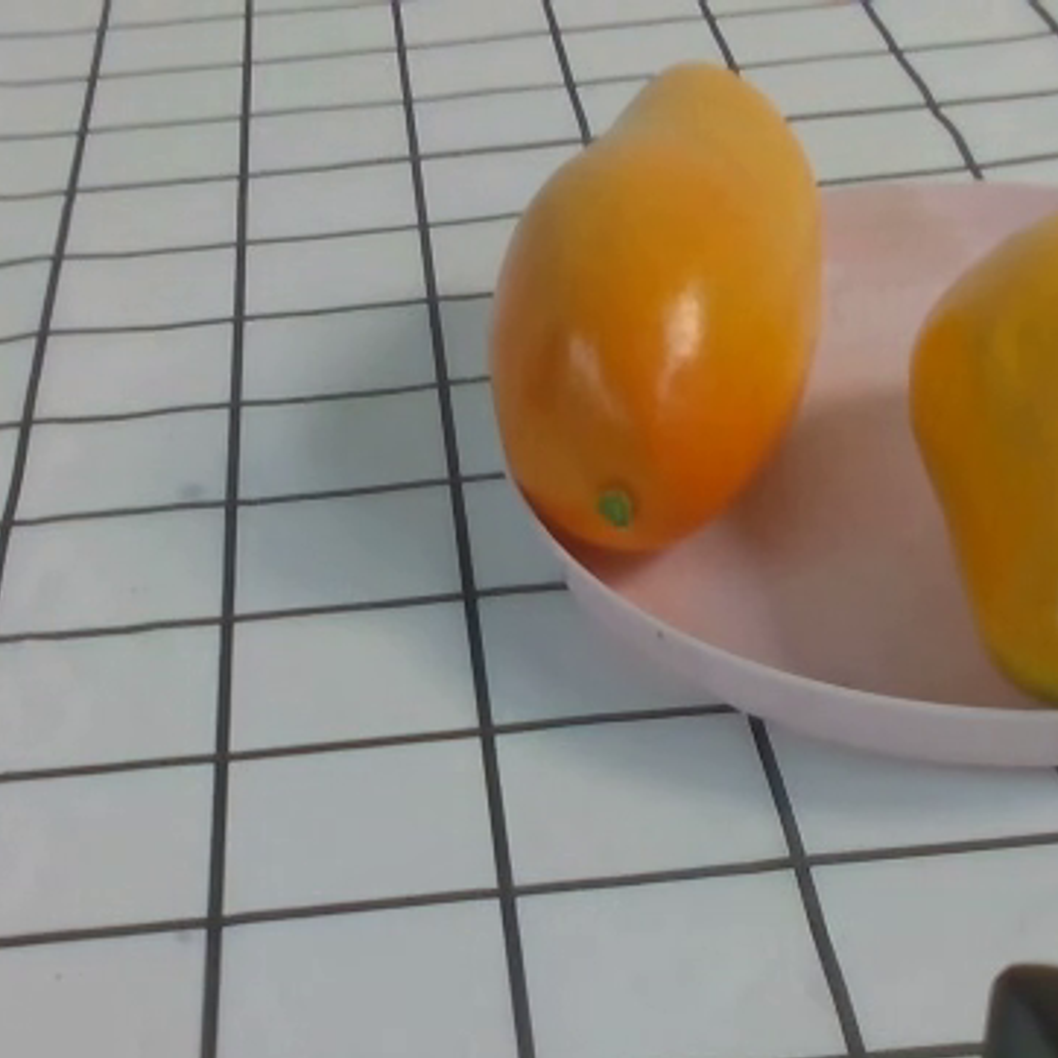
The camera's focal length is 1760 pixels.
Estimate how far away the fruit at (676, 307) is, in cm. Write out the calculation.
True span ≈ 6.0 cm
Edge pixels: (499, 287), (815, 324)
Span in pixels = √((815 - 499)² + (324 - 287)²) = 318 px
Distance from the camera = focal length · true span / span in pixels = 1760 · 6.0 / 318 = 33.2 cm
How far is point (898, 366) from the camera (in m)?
0.39
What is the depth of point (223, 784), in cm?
31.4
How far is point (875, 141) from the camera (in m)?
0.48
